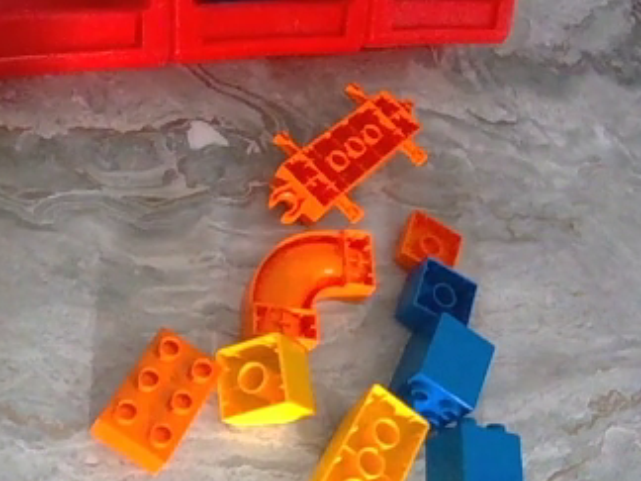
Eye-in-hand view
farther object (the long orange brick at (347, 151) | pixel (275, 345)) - The long orange brick at (347, 151).
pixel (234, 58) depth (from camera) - 16 inches.
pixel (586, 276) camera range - 19 inches.
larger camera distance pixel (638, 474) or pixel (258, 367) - Pixel (638, 474).
